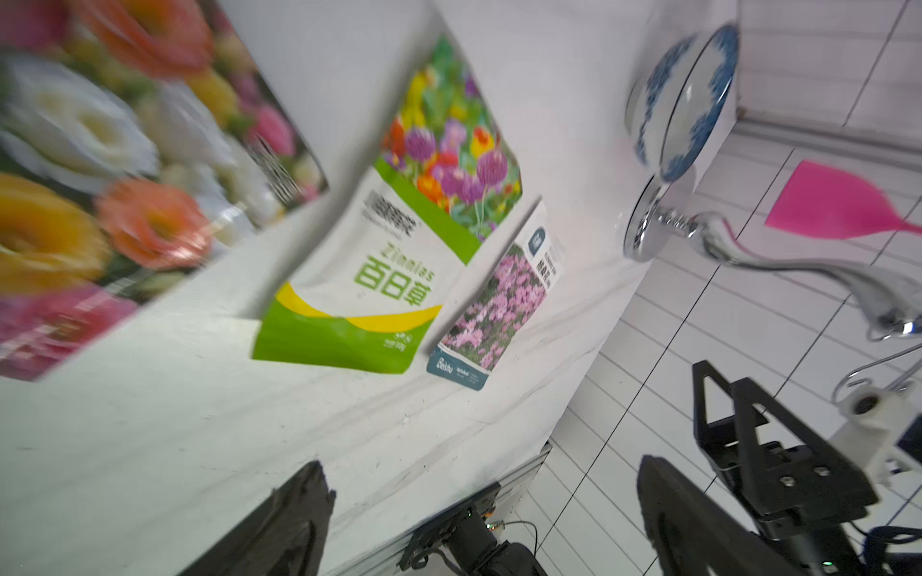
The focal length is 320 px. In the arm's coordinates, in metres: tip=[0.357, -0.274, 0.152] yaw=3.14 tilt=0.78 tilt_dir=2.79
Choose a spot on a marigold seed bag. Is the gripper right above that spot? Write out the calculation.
Marigold seed bag: at (353, 310)
Where the gripper would land: (304, 269)
Offset right in the image ≈ 0.016 m
Offset up in the image ≈ -0.038 m
Image right, in the arm's axes = (cos(yaw), sin(yaw)) = (cos(3.14), sin(3.14)) = (-1.000, 0.002)
Image up, in the arm's axes = (-sin(yaw), cos(yaw)) = (-0.002, -1.000)
Move = offset right × image right + offset up × image up = 0.016 × (-1.000, 0.002) + (-0.038) × (-0.002, -1.000) = (-0.016, 0.038) m
Target = tip + move = (0.357, -0.274) + (-0.016, 0.038) = (0.341, -0.236) m
Length of the move = √((-0.016)² + 0.038²) = 0.041 m
Lined up (within 0.02 m)? 0.041 ≥ 0.02, so no
